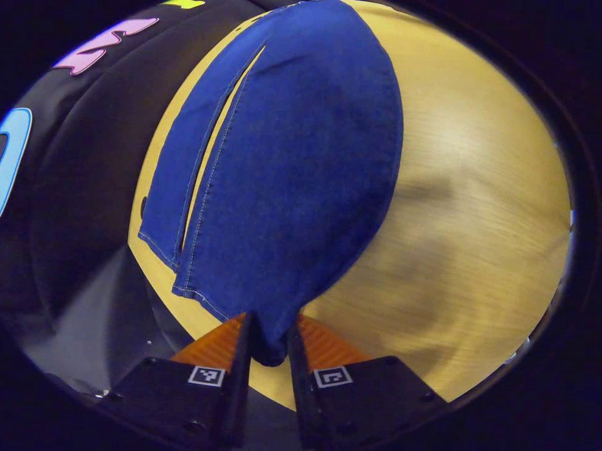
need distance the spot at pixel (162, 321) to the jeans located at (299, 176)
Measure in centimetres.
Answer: 56.2
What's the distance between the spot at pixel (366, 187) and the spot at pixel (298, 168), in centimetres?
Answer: 5.6
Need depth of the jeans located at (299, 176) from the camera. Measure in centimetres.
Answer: 14.9
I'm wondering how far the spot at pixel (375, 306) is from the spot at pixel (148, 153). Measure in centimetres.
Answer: 59.4
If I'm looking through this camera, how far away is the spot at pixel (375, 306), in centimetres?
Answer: 11.9
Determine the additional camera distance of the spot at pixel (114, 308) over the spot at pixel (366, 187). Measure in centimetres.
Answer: 17.6
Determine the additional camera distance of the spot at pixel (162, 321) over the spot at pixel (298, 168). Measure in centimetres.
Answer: 24.4
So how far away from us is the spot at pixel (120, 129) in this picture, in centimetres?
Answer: 28.8
